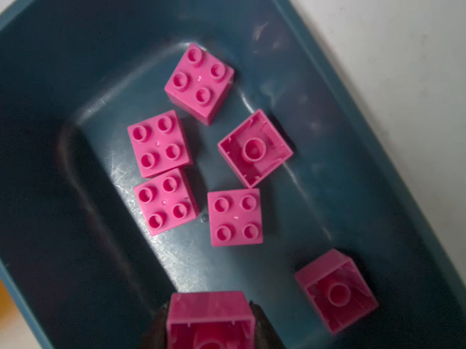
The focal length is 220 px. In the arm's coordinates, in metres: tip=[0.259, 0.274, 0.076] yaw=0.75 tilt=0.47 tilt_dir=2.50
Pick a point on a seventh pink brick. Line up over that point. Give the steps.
Seventh pink brick: at (209, 336)
Spot straight below the gripper: (208, 315)
Offset right in the image ≈ 0.002 m
Offset up in the image ≈ 0.001 m
Image right, in the arm's axes = (cos(yaw), sin(yaw)) = (cos(0.75), sin(0.75)) = (0.732, 0.682)
Image up, in the arm's axes = (-sin(yaw), cos(yaw)) = (-0.682, 0.732)
Move = offset right · image right + offset up · image up = 0.002 · (0.732, 0.682) + 0.001 · (-0.682, 0.732) = (0.001, 0.002) m
New position = tip + move = (0.259, 0.274) + (0.001, 0.002) = (0.260, 0.276) m
Distance to move = √(0.001² + 0.002²) = 0.002 m
Already lined up (within 0.02 m)? 0.002 < 0.02, so yes
